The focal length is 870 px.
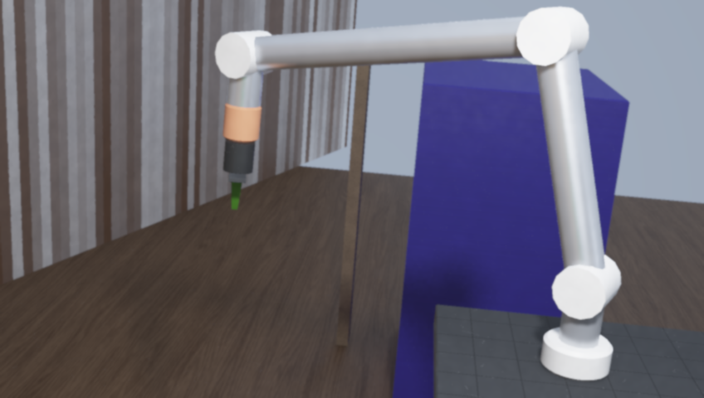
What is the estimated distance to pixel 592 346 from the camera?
100.7 centimetres

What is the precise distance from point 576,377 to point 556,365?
26mm

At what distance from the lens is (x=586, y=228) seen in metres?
0.97

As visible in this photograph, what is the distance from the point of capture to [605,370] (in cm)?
100.7

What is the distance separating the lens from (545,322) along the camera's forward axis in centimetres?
115.5

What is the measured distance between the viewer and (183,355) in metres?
2.89

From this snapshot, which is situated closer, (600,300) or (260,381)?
(600,300)

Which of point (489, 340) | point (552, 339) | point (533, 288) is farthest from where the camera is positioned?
point (533, 288)

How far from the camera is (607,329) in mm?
1148

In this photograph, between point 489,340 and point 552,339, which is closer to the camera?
point 552,339

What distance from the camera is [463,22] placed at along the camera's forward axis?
3.317 ft

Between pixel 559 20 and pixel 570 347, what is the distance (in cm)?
37.1

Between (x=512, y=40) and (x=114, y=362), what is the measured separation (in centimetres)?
218.5

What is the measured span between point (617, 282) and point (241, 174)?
51.9 centimetres

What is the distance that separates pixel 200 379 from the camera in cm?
274.6

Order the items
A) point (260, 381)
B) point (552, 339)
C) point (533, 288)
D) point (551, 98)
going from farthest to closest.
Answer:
1. point (260, 381)
2. point (533, 288)
3. point (552, 339)
4. point (551, 98)

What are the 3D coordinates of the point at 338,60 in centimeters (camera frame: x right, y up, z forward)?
(-1.7, 17.5, 110.0)

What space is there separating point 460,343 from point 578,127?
305 mm

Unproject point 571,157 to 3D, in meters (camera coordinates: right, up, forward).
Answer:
(0.242, 0.045, 0.964)

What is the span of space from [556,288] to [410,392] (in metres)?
1.67

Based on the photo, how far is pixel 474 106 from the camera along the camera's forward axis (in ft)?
7.69

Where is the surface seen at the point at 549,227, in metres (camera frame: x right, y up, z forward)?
(0.546, -0.079, 2.416)
